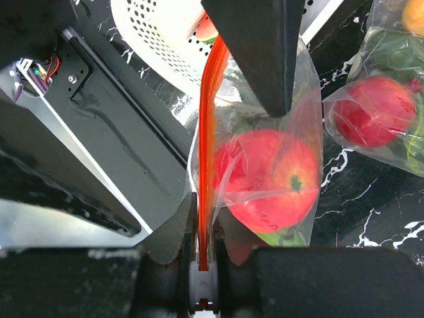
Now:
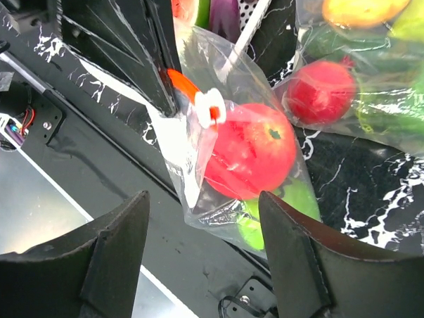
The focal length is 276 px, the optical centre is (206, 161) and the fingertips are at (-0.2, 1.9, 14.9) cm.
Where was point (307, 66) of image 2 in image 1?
[367, 81]
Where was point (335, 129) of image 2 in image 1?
[377, 154]
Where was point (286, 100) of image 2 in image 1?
[334, 113]
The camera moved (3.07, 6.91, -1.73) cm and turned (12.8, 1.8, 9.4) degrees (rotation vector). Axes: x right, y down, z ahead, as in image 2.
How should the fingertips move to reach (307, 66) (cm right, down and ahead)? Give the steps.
Same point in image 1: (367, 81)
Lens distortion: small
With the camera's turn undone = (367, 81) rotated by (-12.8, -1.8, -9.4) degrees = (339, 123)
Disparity in y = 123 − 66 = 57 px
Pixels from centre = 123 − 161 = -38 px
Depth = (focal length × move down − pixels from centre × move ahead) ÷ disparity = (276 × 6.91 − (-38) × (-1.73)) ÷ 57 = (1907.16 − 65.74) ÷ 57 = 1841.42 ÷ 57 = 32.3 cm
Right of the camera = (x − centre x) × depth ÷ focal length = (307 − 206) × 32.3 ÷ 276 = 11.8 cm
Down from the camera = (y − centre y) × depth ÷ focal length = (66 − 161) × 32.3 ÷ 276 = -11.1 cm
From the fingertips = (right, down, depth) − fingertips = (11.8, -11.1, 32.3) − (-0.2, 1.9, 14.9) = (12.0, -13.0, 17.4) cm
Between the fingers? no
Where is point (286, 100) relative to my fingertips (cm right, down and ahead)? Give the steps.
Same point in image 1: (334, 113)
Lens distortion: small
With the camera's turn undone = (334, 113) rotated by (-12.8, -1.8, -9.4) degrees = (317, 156)
Disparity in y = 156 − 100 = 56 px
Pixels from centre = 156 − 161 = -5 px
Depth = (focal length × move down − pixels from centre × move ahead) ÷ disparity = (276 × 6.91 − (-5) × (-1.73)) ÷ 56 = (1907.16 − 8.65) ÷ 56 = 1898.51 ÷ 56 = 33.9 cm
Right of the camera = (x − centre x) × depth ÷ focal length = (286 − 206) × 33.9 ÷ 276 = 9.8 cm
Down from the camera = (y − centre y) × depth ÷ focal length = (100 − 161) × 33.9 ÷ 276 = -7.5 cm
From the fingertips = (right, down, depth) − fingertips = (9.8, -7.5, 33.9) − (-0.2, 1.9, 14.9) = (10.0, -9.4, 19.0) cm
Between the fingers? no
